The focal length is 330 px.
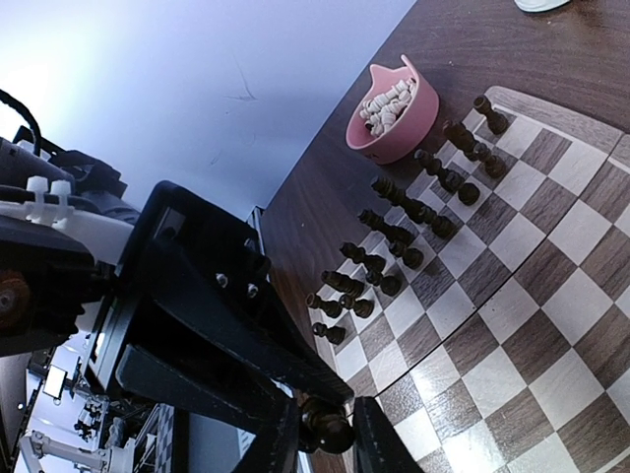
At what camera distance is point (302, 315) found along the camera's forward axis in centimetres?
39.6

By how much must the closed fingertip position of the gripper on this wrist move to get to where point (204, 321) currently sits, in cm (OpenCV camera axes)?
(-4.0, -2.5, 1.2)

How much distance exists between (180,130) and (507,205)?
642 millimetres

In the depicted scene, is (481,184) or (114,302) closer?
(114,302)

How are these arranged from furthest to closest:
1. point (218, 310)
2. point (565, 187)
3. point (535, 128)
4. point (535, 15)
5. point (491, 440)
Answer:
point (535, 15), point (535, 128), point (565, 187), point (491, 440), point (218, 310)

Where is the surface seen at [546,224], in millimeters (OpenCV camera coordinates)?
(134, -6, 166)

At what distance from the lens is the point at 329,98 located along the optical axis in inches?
26.64

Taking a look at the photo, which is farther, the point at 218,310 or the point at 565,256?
the point at 565,256

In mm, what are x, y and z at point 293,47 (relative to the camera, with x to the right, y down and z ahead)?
(-54, -379, 610)

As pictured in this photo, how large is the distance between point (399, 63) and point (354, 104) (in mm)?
112

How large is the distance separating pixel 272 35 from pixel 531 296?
648 mm

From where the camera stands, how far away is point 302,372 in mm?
100

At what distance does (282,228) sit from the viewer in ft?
1.895

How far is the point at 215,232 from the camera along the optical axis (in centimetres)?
15.0

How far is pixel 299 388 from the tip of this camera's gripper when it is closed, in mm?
12

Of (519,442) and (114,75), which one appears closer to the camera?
(519,442)

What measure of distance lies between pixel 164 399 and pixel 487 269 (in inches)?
7.39

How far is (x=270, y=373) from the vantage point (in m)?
0.100

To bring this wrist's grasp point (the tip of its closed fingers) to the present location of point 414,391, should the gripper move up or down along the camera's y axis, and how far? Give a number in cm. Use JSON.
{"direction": "down", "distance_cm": 4.7}

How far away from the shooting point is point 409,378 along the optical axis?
201 mm

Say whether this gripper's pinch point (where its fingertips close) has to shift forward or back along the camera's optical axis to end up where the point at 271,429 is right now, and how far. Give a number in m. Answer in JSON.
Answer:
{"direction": "back", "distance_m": 0.021}

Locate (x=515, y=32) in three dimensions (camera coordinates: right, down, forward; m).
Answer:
(0.219, -0.226, 0.283)

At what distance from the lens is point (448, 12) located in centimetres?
42.9

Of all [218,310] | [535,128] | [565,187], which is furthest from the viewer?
[535,128]

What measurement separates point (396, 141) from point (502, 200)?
0.568 feet

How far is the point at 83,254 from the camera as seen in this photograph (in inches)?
3.16

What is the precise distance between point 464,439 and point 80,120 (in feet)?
2.682
